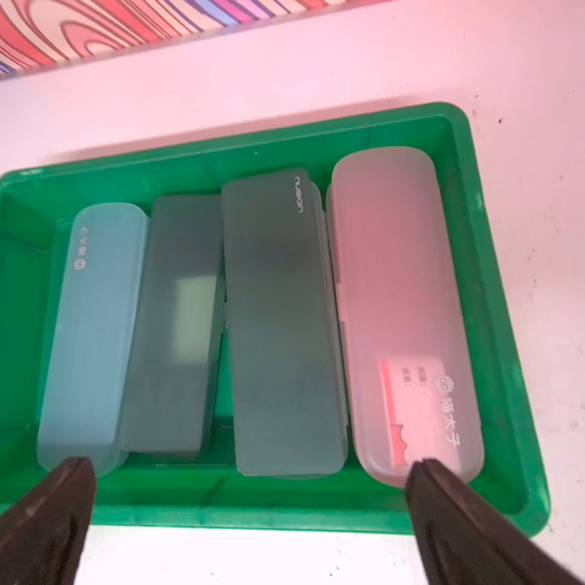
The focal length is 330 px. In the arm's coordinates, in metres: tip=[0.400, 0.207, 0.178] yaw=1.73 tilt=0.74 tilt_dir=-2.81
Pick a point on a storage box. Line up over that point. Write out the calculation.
Storage box: at (209, 506)
Going straight down, the gripper lands at: (292, 429)
Error right in the picture ≈ -0.050 m
Error up in the picture ≈ -0.042 m
Picture right, in the arm's axes = (cos(yaw), sin(yaw)) = (cos(1.73), sin(1.73)) = (-0.159, 0.987)
Picture up, in the arm's axes = (-sin(yaw), cos(yaw)) = (-0.987, -0.159)
Move = error right · picture right + error up · picture up = -0.050 · (-0.159, 0.987) + (-0.042) · (-0.987, -0.159) = (0.049, -0.043) m
Target = tip + move = (0.400, 0.207) + (0.049, -0.043) = (0.449, 0.164) m
Distance to move = √(0.049² + (-0.043)²) = 0.065 m
Lined up before the move (within 0.02 m)? 0.065 ≥ 0.02, so no
